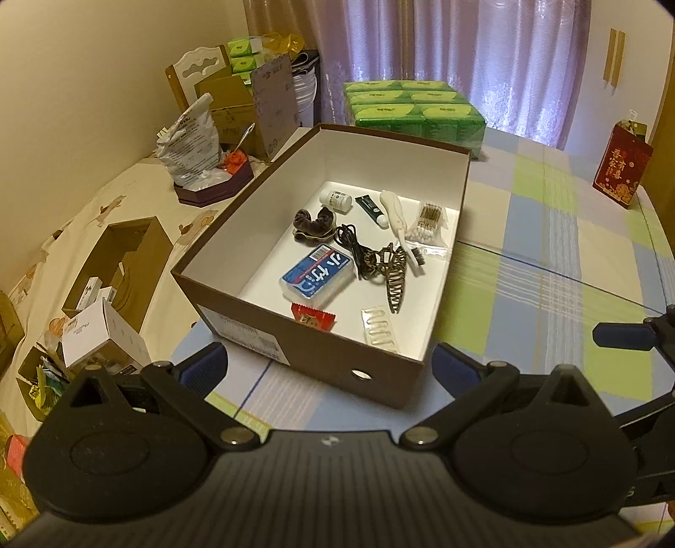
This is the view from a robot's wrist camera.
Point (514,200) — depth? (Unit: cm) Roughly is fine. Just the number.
50
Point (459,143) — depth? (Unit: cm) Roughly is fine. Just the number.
55
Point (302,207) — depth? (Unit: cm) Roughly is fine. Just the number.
52
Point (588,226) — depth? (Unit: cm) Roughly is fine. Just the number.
45
